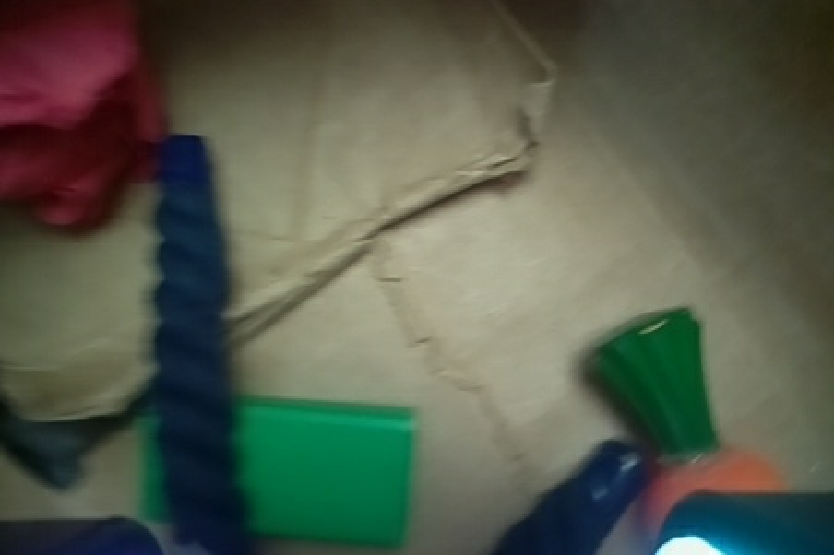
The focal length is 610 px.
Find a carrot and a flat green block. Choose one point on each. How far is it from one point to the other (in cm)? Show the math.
Carrot: at (689, 443), depth: about 12.8 cm
Flat green block: at (321, 472), depth: about 13.7 cm
Gap across the image: about 8.0 cm
Depth gap = 13.7 - 12.8 = 0.9 cm
Total distance = sqrt(gap across the image^2 + depth gap^2) = sqrt(8.0^2 + 0.9^2) = 8.1 cm
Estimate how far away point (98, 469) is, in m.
0.15
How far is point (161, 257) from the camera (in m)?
0.13
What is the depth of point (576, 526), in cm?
13.3
